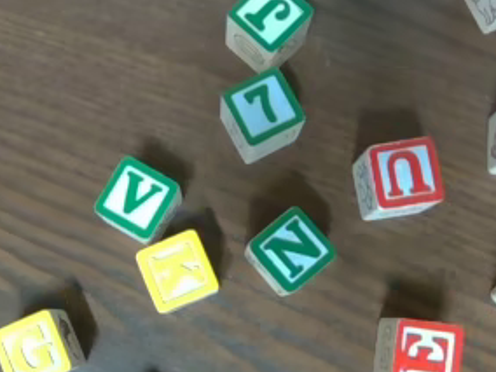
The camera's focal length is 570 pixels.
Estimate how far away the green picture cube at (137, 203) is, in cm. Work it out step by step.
Actual span ≈ 3.2 cm
Endpoints: (121, 231), (157, 171)
Apparent span = √((157 - 121)² + (231 - 171)²) = 70 px
Distance = focal length × actual span / apparent span = 570 × 3.2 / 70 = 26.1 cm
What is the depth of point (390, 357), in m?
0.254
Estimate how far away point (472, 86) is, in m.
0.287
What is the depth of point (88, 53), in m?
0.300
